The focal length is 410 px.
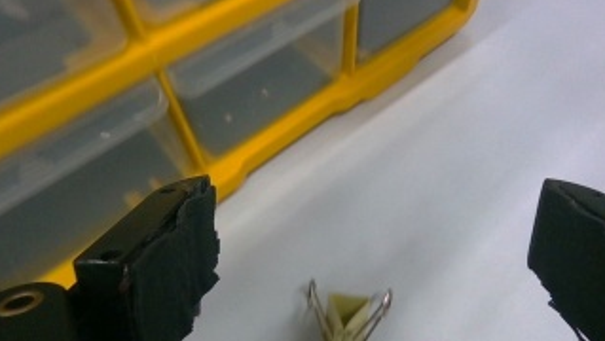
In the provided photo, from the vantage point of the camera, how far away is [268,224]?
257 millimetres

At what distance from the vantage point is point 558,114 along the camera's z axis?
29.4 cm

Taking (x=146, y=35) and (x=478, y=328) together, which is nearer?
(x=146, y=35)

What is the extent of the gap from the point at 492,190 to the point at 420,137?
0.202 ft

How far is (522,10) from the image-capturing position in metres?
0.362

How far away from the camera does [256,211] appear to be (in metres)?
0.262

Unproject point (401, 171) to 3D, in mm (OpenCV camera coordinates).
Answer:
(67, 1, 274)

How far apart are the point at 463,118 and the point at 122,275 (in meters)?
0.279

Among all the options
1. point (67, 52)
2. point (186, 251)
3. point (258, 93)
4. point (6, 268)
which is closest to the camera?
point (186, 251)

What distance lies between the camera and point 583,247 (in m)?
0.075

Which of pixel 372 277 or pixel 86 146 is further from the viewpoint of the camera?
pixel 372 277

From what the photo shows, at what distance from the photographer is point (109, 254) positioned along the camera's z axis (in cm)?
6.9

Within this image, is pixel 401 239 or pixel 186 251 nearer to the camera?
pixel 186 251

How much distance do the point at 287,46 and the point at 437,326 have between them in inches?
6.91

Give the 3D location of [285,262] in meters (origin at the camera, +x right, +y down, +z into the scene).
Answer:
(-0.010, 0.054, 0.243)

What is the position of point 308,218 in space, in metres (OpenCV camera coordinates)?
(0.004, 0.030, 0.258)

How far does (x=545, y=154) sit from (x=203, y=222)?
0.872 ft

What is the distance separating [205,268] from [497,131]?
260mm

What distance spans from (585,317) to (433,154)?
213mm

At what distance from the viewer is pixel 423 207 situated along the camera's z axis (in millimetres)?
258

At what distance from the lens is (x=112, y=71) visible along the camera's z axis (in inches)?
6.60

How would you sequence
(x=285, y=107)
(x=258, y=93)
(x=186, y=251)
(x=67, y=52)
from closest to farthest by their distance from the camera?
(x=186, y=251) < (x=67, y=52) < (x=258, y=93) < (x=285, y=107)

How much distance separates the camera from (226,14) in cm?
18.6
